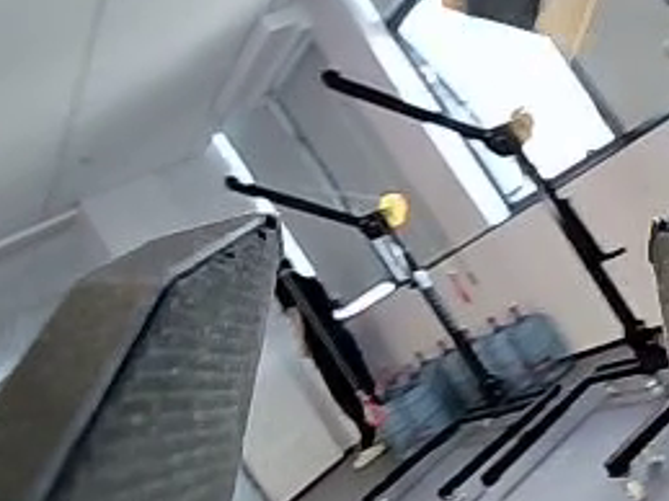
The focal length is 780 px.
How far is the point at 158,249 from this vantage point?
87 mm

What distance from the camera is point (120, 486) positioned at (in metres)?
0.068

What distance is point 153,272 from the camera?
7.9 centimetres

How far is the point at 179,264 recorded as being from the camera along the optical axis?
81 millimetres
